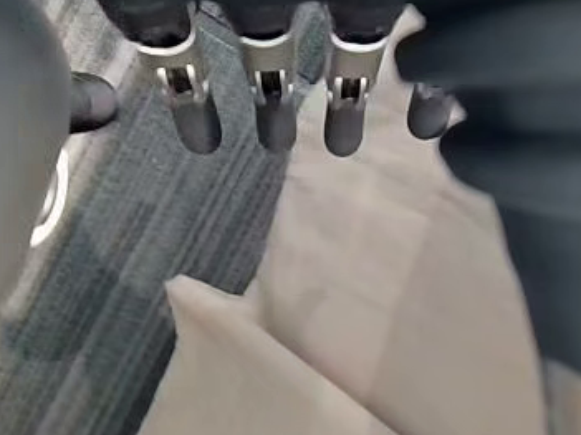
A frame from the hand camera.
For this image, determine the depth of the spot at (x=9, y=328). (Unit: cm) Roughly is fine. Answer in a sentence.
It's roughly 61 cm from the lens.

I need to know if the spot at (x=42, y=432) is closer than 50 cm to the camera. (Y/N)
N

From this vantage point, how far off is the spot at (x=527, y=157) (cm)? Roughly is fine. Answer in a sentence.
The camera is 6 cm from the spot at (x=527, y=157).

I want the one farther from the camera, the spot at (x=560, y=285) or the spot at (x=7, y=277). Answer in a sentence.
That would be the spot at (x=7, y=277).

